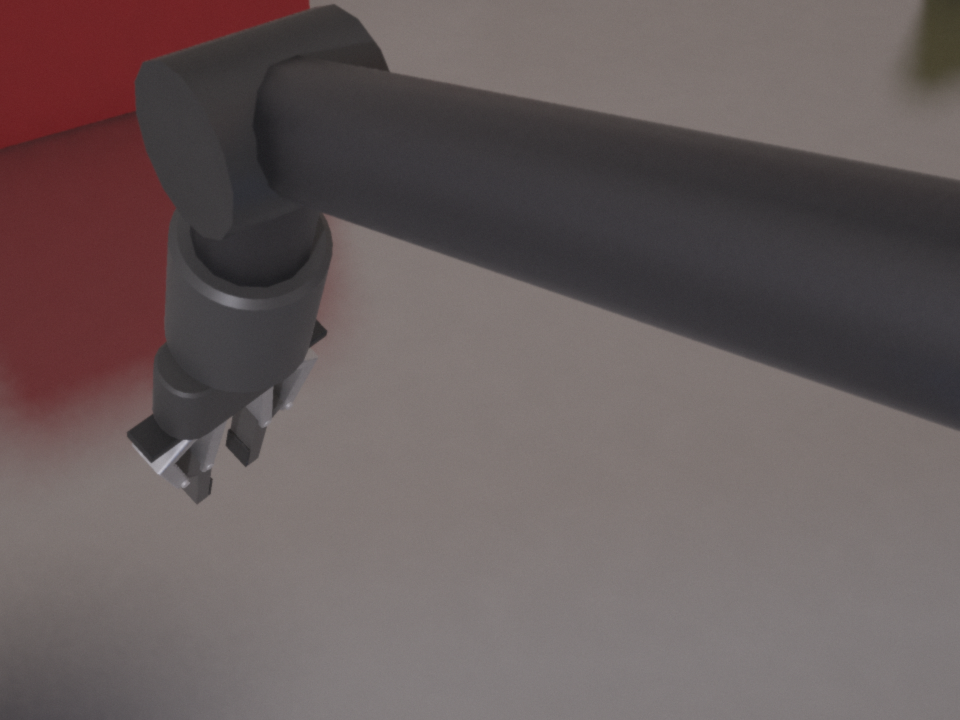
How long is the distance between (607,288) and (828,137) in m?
2.365

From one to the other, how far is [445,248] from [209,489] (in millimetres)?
364

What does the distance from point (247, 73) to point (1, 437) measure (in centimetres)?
156.7

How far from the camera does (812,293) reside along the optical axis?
23.9cm

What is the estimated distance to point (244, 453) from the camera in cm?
66.5

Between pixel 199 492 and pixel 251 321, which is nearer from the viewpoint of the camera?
pixel 251 321

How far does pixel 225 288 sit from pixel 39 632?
1237mm

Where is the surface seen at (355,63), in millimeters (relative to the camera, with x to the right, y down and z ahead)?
(-40, -95, 401)

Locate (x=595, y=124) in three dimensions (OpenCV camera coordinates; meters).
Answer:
(0.027, -0.055, 0.294)

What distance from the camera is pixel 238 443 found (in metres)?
0.663

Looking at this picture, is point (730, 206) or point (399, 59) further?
point (399, 59)

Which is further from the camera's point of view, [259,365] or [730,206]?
[259,365]

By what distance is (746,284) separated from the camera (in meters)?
0.251

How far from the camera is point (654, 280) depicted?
269 mm

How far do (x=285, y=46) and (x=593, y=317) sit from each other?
1680mm

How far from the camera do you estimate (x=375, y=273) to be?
213.0cm

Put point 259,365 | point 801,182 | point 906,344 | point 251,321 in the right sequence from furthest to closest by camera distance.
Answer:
point 259,365 → point 251,321 → point 801,182 → point 906,344

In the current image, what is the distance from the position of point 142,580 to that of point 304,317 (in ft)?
4.021

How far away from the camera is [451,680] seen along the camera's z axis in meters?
1.517

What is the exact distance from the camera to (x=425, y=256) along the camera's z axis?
2.170m

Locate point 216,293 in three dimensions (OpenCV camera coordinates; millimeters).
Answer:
(-97, -25, 461)

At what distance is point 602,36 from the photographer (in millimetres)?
2820

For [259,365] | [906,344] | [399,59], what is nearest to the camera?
[906,344]
